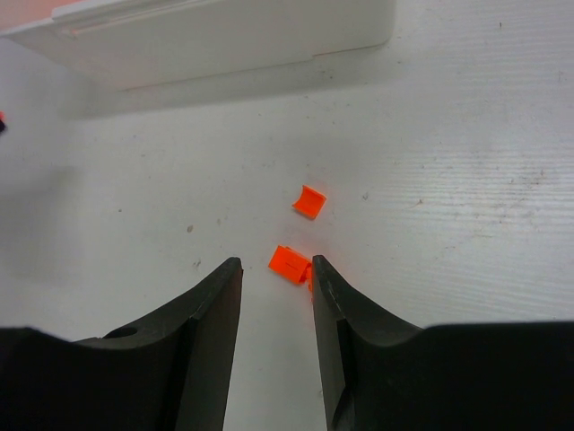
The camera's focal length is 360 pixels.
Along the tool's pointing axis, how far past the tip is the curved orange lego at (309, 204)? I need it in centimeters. Estimated 7.5 centimeters.
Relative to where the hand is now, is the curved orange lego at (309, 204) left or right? I'm going with right.
